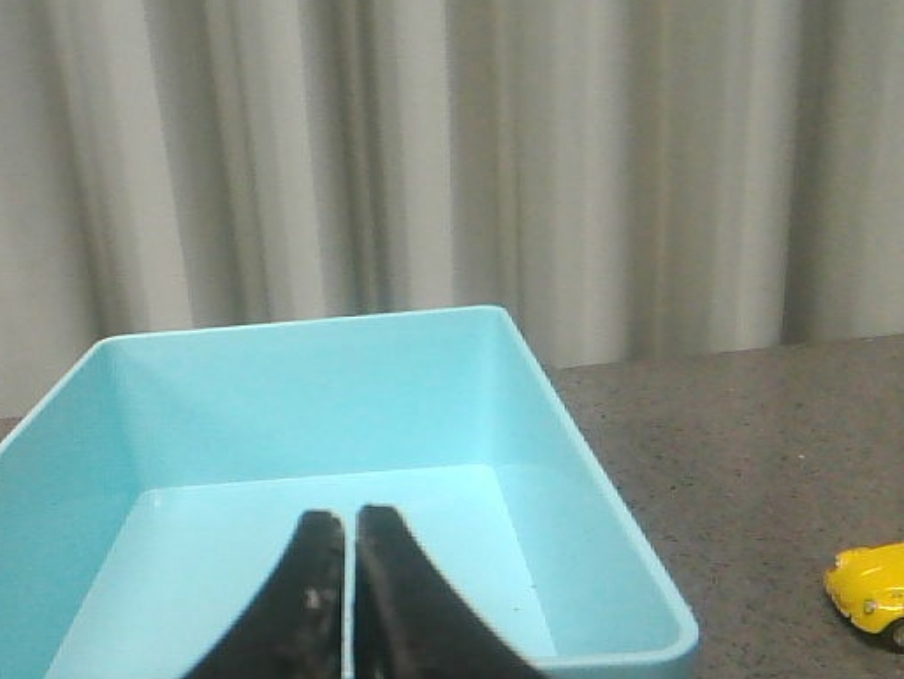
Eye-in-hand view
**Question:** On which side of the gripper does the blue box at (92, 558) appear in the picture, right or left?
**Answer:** left

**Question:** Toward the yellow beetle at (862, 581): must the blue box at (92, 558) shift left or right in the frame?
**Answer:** right

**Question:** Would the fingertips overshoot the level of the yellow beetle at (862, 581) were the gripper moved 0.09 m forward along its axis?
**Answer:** no

